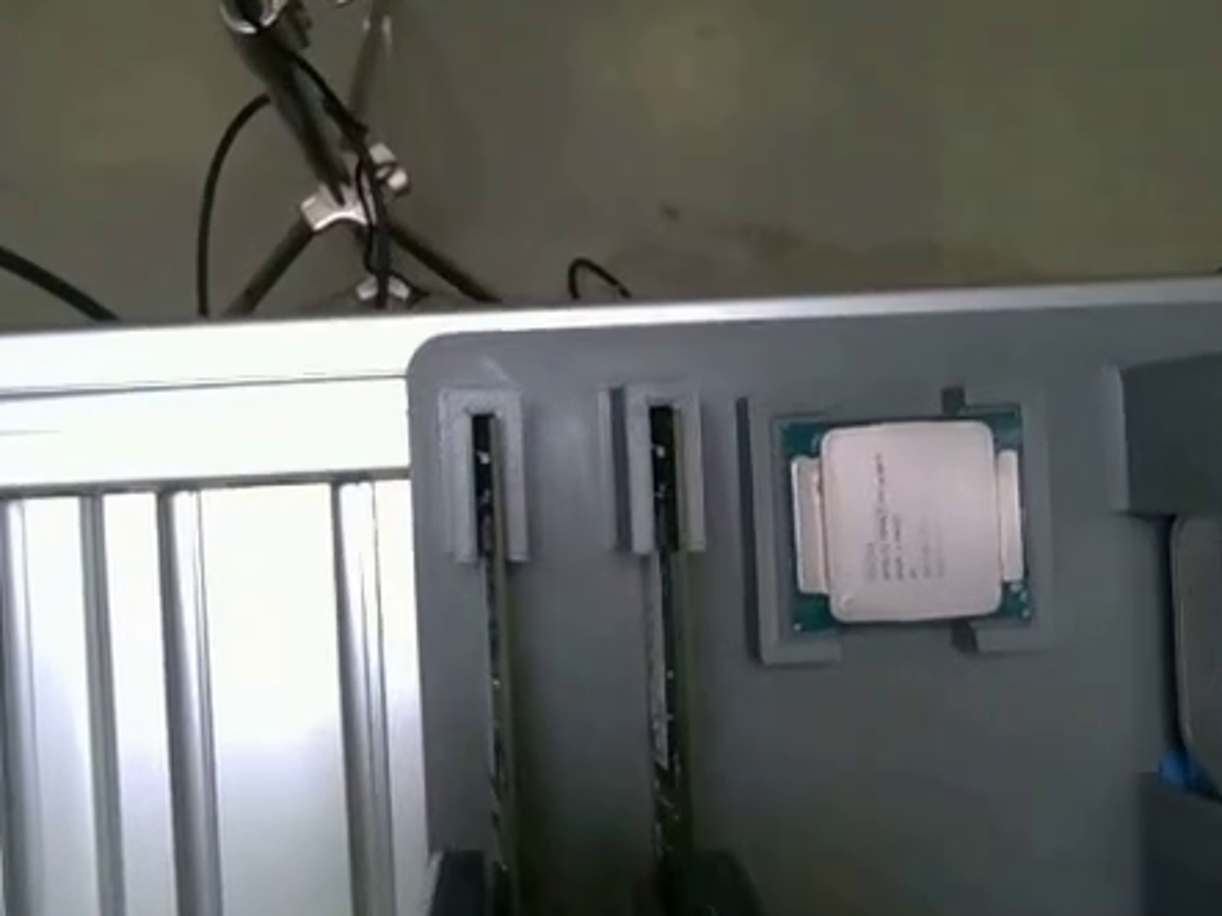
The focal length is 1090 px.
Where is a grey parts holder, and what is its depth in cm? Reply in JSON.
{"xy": [922, 787], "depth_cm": 24.3}
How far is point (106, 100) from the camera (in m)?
1.097
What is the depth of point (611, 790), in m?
0.239
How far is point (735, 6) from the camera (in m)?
1.117
